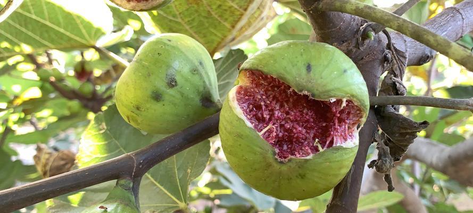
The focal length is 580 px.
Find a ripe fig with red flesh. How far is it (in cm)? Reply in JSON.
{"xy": [295, 119], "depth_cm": 20.1}
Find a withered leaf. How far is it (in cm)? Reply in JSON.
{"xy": [398, 130], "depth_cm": 21.1}
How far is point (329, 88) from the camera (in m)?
0.185
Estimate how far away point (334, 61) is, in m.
0.187
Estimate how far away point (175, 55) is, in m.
0.217
